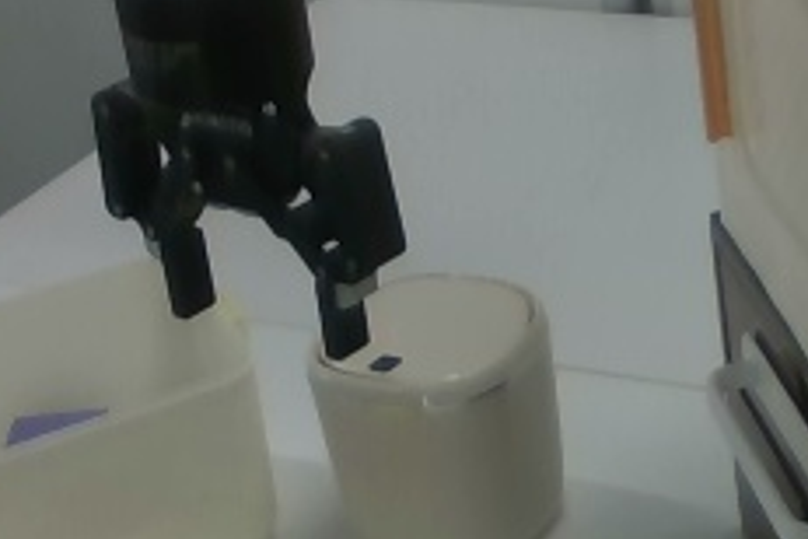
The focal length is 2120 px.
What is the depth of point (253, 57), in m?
0.833
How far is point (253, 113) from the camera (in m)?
0.852
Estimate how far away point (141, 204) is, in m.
0.929
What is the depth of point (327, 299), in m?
0.879
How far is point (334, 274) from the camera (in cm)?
86.9
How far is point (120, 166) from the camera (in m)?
0.916
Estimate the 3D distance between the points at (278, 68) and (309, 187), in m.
0.062
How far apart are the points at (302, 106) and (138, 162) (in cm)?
10.4
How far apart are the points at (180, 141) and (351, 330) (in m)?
0.104
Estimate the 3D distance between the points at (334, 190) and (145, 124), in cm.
11.3
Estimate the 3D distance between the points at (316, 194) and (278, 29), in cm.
7.8
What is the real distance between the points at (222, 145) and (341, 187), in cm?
6.5
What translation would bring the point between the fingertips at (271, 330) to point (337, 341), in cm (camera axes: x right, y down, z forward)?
3.3, 0.7, -3.7
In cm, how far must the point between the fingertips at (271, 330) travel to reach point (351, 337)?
5.7
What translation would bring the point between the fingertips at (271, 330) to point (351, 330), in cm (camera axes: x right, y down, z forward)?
3.9, 0.3, -4.2
